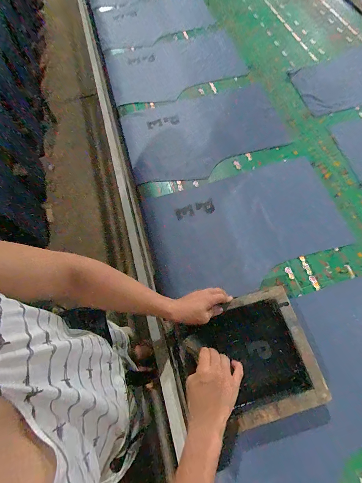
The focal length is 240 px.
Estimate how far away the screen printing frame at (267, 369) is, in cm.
53.1
